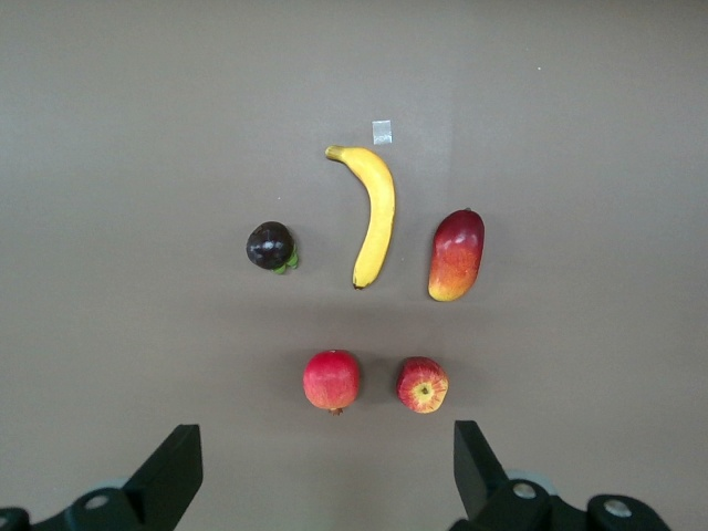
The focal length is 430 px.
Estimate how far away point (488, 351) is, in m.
0.60
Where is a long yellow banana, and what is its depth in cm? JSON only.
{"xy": [362, 160], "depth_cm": 54.2}
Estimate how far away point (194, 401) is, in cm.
63.5
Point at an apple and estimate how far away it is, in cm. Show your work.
Position in the image: (422, 386)
Edge pixels: (413, 411), (430, 359)
Size in pixels = sqrt((430 - 413)^2 + (411 - 359)^2) = 55 px
Real size ≈ 7.1 cm
Depth = focal length * real size / size in pixels = 430 * 7.1 / 55 = 55.5 cm
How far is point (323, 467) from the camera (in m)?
0.64
